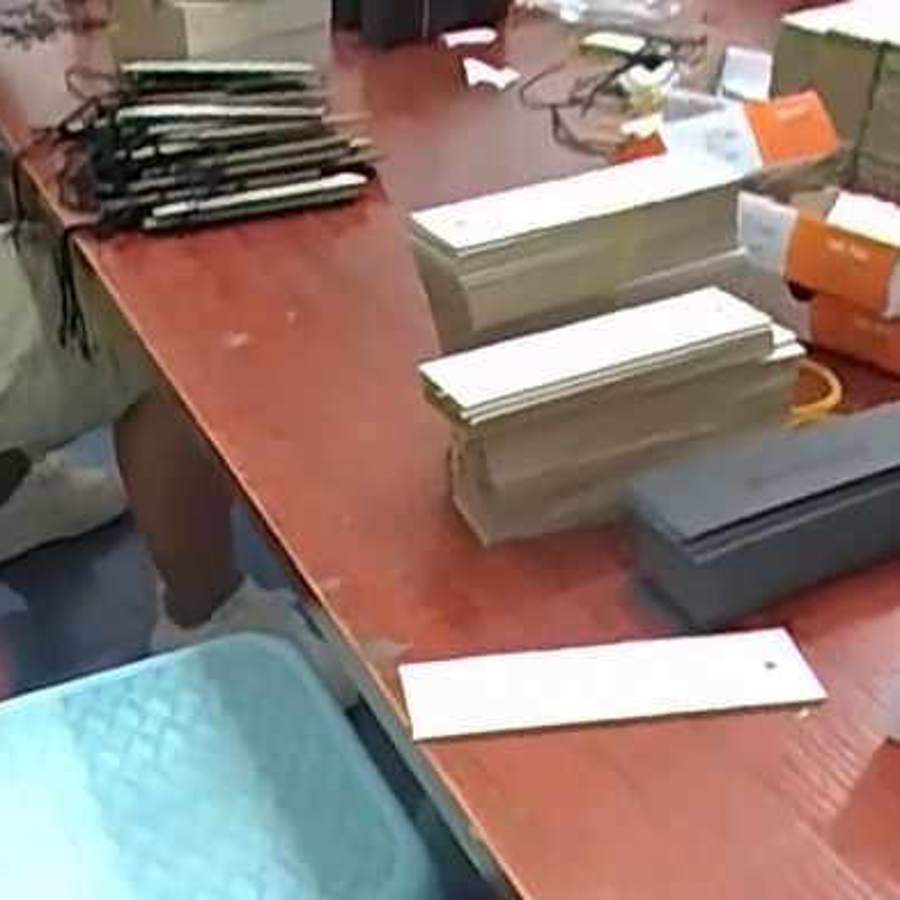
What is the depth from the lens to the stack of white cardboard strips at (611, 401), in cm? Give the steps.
Edge pixels: (448, 459), (800, 366)
Physical span across the line of sight ≈ 13.0 cm
Apparent span = √((800 − 448)² + (459 − 366)²) = 364 px
Focal length ≈ 1280 px
Depth = focal length × physical span / apparent span = 1280 × 13.0 / 364 = 45.7 cm
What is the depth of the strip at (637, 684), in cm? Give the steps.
Edge pixels: (406, 702), (809, 663)
Physical span across the line of sight ≈ 12.4 cm
Apparent span = √((809 − 406)² + (702 − 663)²) = 405 px
Depth = focal length × physical span / apparent span = 1280 × 12.4 / 405 = 39.2 cm
